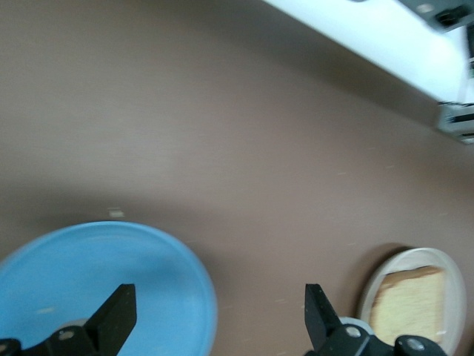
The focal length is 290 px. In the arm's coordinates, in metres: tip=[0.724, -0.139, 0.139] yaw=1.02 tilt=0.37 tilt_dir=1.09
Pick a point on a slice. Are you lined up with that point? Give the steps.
Slice: pixel (409, 303)
Spot straight below the gripper: (179, 233)
Error right in the picture ≈ 0.306 m
Error up in the picture ≈ -0.126 m
Picture right, in the arm's axes = (cos(yaw), sin(yaw)) = (cos(1.02), sin(1.02)) = (0.523, 0.852)
Picture up, in the arm's axes = (-sin(yaw), cos(yaw)) = (-0.852, 0.523)
Move = error right × picture right + error up × picture up = 0.306 × (0.523, 0.852) + (-0.126) × (-0.852, 0.523) = (0.267, 0.195) m
Goal = tip + move = (0.724, -0.139) + (0.267, 0.195) = (0.991, 0.056) m
Distance to move = √(0.267² + 0.195²) = 0.331 m
Lined up (within 0.02 m)? 0.331 ≥ 0.02, so no
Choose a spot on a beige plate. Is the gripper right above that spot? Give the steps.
Beige plate: pixel (413, 259)
Spot straight below the gripper: (179, 233)
Error right in the picture ≈ 0.332 m
Error up in the picture ≈ -0.072 m
Picture right, in the arm's axes = (cos(yaw), sin(yaw)) = (cos(1.02), sin(1.02)) = (0.523, 0.852)
Picture up, in the arm's axes = (-sin(yaw), cos(yaw)) = (-0.852, 0.523)
Move = error right × picture right + error up × picture up = 0.332 × (0.523, 0.852) + (-0.072) × (-0.852, 0.523) = (0.235, 0.245) m
Goal = tip + move = (0.724, -0.139) + (0.235, 0.245) = (0.959, 0.106) m
Distance to move = √(0.235² + 0.245²) = 0.339 m
Lined up (within 0.02 m)? 0.339 ≥ 0.02, so no
